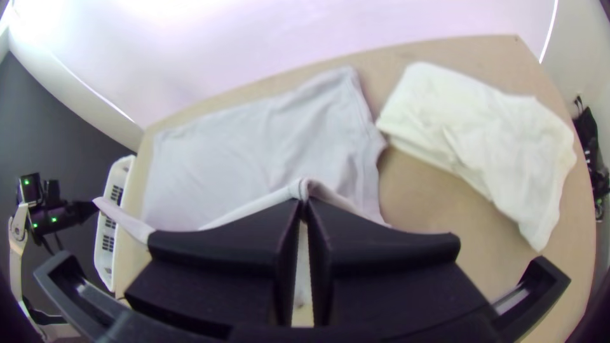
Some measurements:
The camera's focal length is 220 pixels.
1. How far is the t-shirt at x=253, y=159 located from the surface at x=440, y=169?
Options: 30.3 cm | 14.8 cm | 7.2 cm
30.3 cm
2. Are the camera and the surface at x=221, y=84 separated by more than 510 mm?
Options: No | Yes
Yes
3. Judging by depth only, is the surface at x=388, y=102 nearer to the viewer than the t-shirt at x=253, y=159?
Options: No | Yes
Yes
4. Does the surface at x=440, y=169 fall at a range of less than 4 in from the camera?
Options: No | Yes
No
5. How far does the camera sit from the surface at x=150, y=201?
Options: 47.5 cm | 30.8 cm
47.5 cm
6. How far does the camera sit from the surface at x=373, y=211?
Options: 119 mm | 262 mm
262 mm
